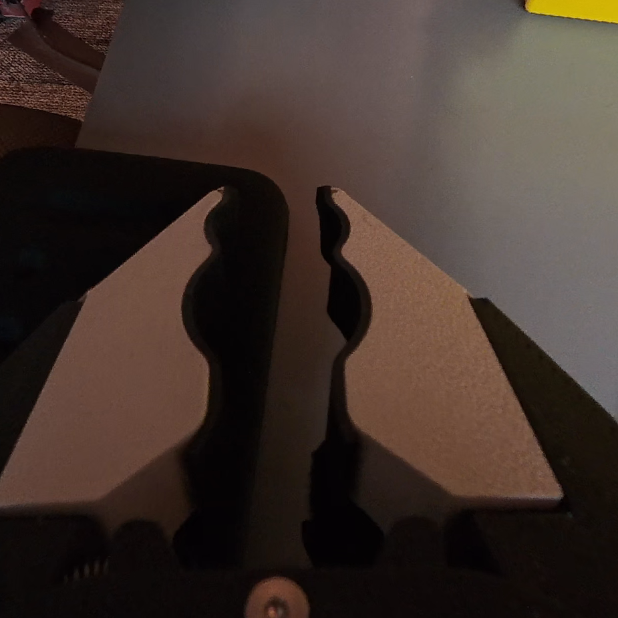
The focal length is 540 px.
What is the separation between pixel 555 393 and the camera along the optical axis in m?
0.081

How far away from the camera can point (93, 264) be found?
155mm

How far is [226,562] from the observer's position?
140 millimetres

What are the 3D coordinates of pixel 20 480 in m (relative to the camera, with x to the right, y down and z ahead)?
(-0.036, 0.020, 0.068)

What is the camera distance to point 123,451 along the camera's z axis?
0.234 feet

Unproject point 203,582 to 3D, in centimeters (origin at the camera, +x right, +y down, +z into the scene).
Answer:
(-1.1, 2.6, 5.6)

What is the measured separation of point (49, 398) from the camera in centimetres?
7.7

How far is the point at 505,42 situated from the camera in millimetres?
211

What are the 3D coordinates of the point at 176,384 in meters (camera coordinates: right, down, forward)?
(-0.020, 0.010, 0.080)

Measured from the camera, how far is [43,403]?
7.7 cm

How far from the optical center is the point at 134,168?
16.7 centimetres

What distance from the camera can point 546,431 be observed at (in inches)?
2.99
